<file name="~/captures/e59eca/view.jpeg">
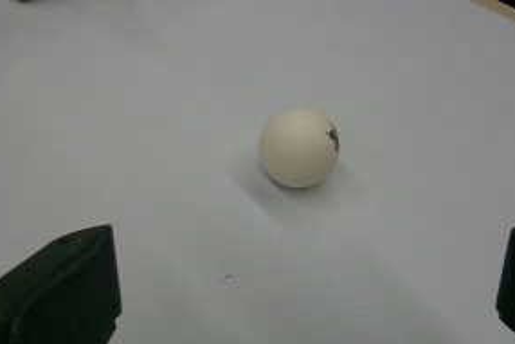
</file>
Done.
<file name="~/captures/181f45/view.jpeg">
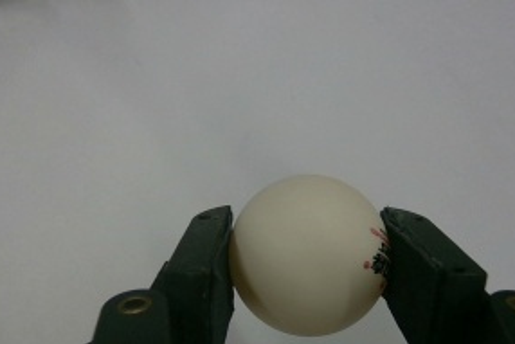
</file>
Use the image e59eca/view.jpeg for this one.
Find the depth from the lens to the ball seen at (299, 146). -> Approximately 180 millimetres
